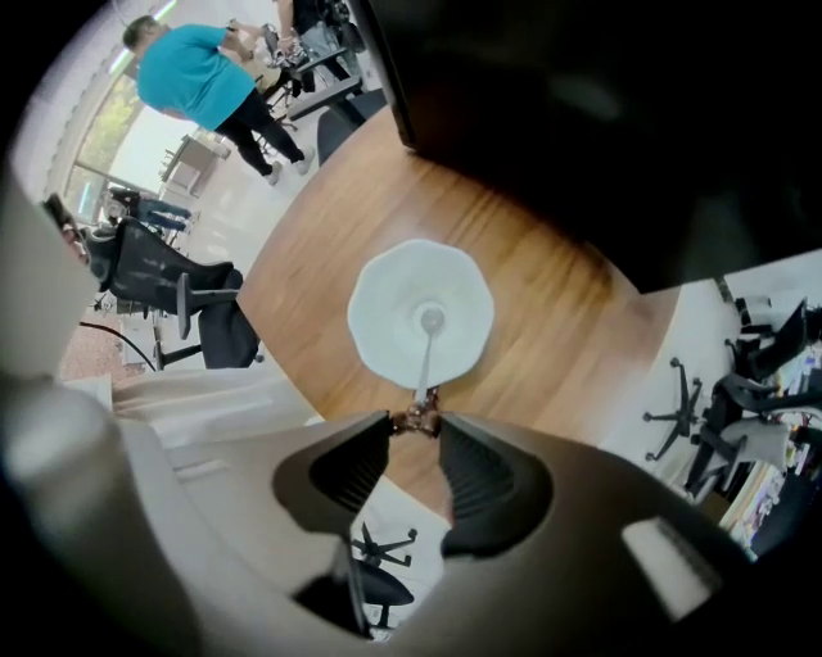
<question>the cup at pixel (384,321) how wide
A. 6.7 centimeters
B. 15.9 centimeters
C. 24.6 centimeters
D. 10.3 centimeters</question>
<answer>D. 10.3 centimeters</answer>
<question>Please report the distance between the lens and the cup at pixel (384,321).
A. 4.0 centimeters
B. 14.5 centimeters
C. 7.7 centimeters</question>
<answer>B. 14.5 centimeters</answer>
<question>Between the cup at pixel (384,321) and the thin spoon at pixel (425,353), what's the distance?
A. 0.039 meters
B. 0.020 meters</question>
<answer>A. 0.039 meters</answer>
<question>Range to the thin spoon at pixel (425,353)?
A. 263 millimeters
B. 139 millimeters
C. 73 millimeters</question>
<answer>B. 139 millimeters</answer>
